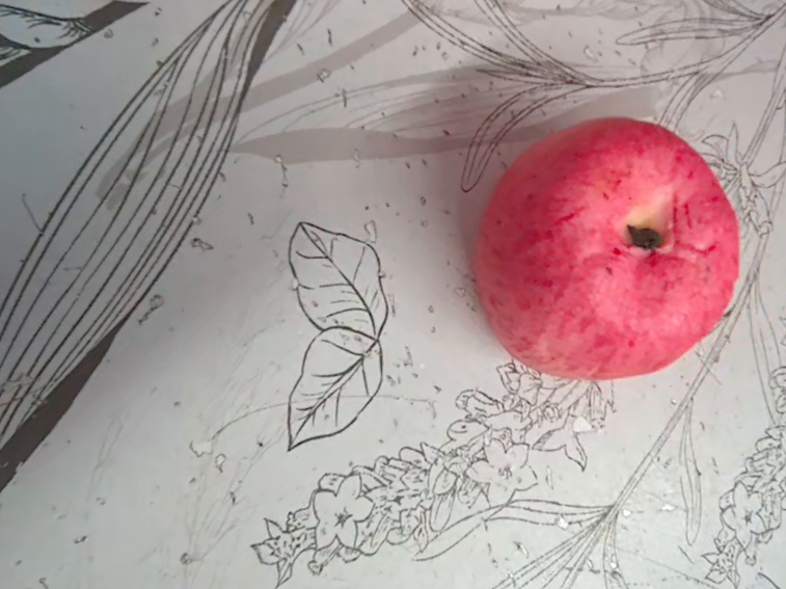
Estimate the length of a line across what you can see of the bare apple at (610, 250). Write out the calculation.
Real size: about 7.4 cm
Edges: (485, 313), (725, 193)
Size in the image = sqrt((725 - 485)^2 + (313 - 193)^2) = 268 px
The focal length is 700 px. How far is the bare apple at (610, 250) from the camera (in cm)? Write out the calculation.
Depth = focal length * real size / size in the image = 700 * 7.4 / 268 = 19.3 cm
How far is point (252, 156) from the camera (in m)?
0.224
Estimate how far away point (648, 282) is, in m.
0.180
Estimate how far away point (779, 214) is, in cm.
27.5
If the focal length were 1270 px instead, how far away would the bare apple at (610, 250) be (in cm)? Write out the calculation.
Depth = focal length * real size / size in the image = 1270 * 7.4 / 268 = 35.1 cm
